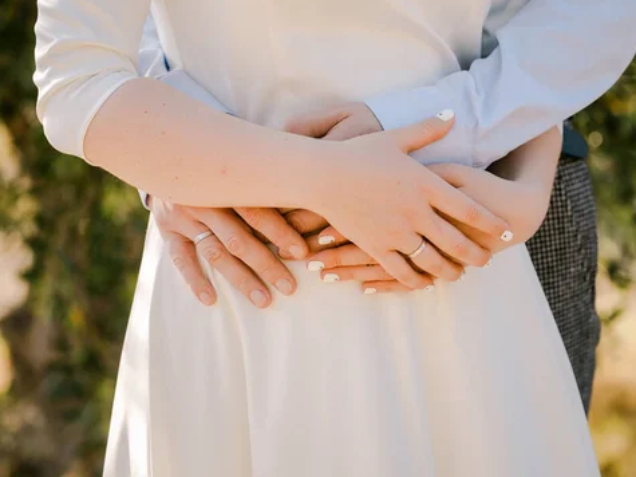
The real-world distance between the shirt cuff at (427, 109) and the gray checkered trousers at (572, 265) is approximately 33.6cm.
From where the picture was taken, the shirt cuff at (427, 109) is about 116.2cm away.
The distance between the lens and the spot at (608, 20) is 124.3cm.
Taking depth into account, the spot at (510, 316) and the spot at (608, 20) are 27.9cm apart.
